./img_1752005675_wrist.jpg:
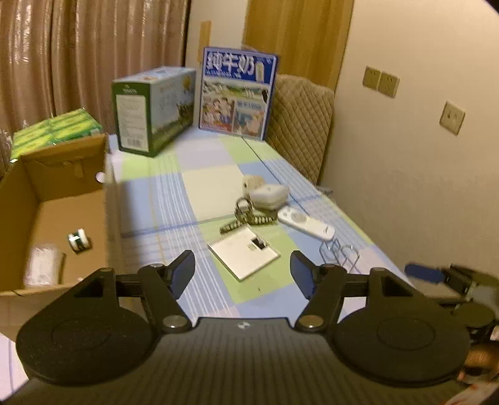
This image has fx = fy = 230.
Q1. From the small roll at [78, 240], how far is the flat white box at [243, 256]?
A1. around 0.278 m

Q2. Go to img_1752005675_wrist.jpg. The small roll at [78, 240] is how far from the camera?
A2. around 0.305 m

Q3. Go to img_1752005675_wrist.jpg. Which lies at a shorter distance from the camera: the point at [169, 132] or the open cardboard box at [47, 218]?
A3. the open cardboard box at [47, 218]

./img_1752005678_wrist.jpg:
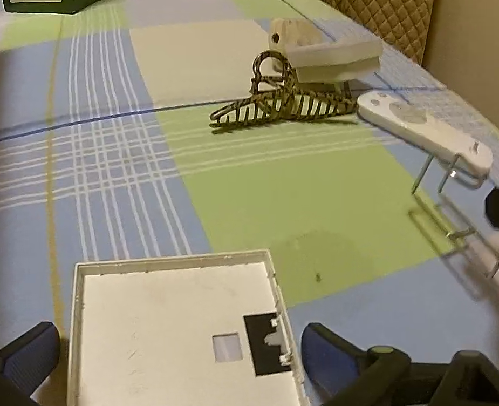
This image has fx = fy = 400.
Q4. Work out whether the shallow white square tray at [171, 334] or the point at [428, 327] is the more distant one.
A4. the point at [428, 327]

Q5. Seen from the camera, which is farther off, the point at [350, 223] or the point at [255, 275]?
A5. the point at [350, 223]

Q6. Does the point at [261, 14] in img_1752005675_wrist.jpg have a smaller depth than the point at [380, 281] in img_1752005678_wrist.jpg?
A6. nope

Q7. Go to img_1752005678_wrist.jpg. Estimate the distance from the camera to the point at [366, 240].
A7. around 0.211 m

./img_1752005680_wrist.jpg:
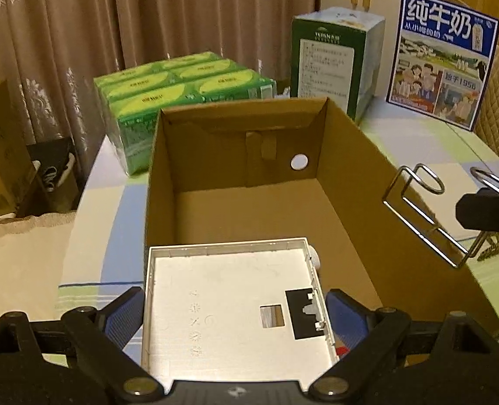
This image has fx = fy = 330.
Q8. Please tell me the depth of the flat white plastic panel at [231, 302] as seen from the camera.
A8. around 0.149 m

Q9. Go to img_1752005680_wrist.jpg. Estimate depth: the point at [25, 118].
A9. around 1.337 m

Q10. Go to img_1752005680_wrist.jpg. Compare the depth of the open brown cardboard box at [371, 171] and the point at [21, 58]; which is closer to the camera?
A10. the open brown cardboard box at [371, 171]

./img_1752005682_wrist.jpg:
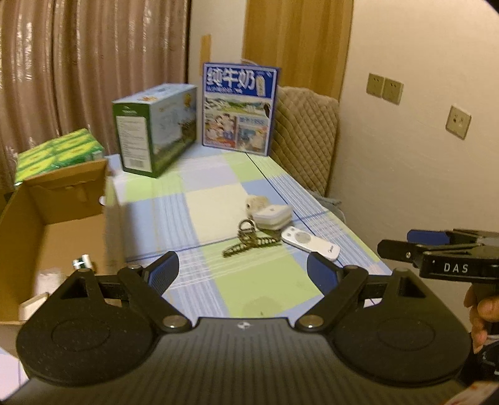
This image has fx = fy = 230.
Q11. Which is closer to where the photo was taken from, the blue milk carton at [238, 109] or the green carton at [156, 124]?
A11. the green carton

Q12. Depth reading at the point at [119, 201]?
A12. around 0.494 m

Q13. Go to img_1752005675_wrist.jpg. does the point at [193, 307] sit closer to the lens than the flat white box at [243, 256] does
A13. yep

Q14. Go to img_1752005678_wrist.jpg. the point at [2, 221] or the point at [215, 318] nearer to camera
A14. the point at [215, 318]

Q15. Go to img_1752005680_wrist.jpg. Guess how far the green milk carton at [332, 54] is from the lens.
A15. around 0.483 m

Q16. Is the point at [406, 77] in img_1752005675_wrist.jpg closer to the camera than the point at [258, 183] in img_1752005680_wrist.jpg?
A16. nope

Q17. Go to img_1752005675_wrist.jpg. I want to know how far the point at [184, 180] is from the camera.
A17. around 0.520 m

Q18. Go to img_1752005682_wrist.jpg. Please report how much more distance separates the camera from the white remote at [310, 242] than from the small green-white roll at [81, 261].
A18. around 0.111 m

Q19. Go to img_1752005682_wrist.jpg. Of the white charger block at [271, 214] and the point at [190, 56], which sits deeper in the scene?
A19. the point at [190, 56]

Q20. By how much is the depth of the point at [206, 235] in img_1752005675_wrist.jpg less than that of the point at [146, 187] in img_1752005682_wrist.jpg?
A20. 0.152 m

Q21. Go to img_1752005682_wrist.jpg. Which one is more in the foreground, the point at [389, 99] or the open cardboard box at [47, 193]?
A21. the open cardboard box at [47, 193]

